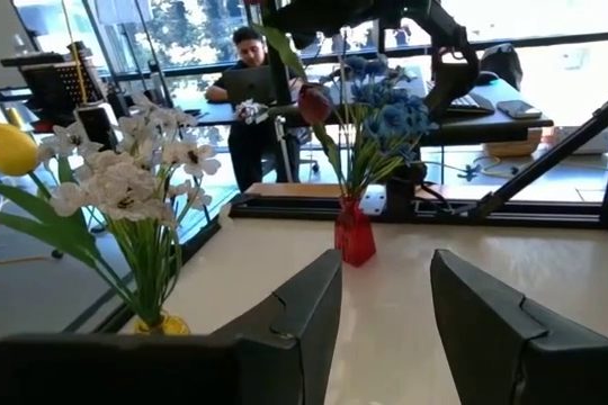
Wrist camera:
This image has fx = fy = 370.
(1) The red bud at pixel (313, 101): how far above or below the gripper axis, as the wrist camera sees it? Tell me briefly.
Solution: 1.0 in up relative to the gripper axis.
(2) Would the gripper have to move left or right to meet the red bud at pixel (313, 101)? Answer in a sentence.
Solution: That's left.
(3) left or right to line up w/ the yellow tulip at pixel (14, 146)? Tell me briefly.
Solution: Left!
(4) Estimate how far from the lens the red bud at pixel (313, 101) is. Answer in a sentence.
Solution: I'd estimate 15.8 in.
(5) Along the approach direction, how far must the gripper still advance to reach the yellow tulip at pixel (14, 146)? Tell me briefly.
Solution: 8.5 in.
